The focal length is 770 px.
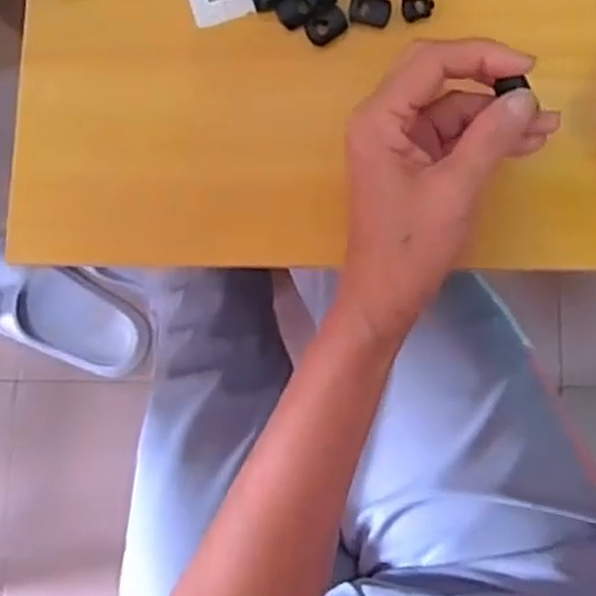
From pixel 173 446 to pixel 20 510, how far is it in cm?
45.5

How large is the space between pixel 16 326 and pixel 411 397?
0.521 metres

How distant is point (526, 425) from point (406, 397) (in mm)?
74

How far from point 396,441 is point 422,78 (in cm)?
25.8

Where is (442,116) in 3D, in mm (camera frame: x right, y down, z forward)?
(66, -82, 338)

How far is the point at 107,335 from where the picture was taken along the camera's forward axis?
869mm

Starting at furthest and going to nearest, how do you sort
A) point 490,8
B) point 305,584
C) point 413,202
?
point 490,8 → point 305,584 → point 413,202

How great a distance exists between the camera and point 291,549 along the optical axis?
32.9cm

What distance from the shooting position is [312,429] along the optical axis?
323mm

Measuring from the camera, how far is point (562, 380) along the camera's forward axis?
2.841ft

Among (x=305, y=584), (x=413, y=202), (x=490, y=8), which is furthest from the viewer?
(x=490, y=8)

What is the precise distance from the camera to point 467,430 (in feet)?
1.543

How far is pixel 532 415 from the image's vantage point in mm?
476

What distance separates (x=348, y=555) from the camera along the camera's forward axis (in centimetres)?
52.3

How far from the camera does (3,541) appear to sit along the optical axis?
0.917m

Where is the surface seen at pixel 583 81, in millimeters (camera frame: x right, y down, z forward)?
(141, -107, 365)

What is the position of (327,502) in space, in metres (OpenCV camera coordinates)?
(0.013, 0.084, 0.333)

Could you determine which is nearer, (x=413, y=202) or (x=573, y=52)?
(x=413, y=202)

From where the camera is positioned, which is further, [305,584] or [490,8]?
[490,8]

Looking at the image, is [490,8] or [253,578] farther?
[490,8]

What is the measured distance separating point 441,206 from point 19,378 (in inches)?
28.38

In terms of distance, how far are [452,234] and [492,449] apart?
7.96 inches

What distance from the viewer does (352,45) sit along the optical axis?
1.230 feet
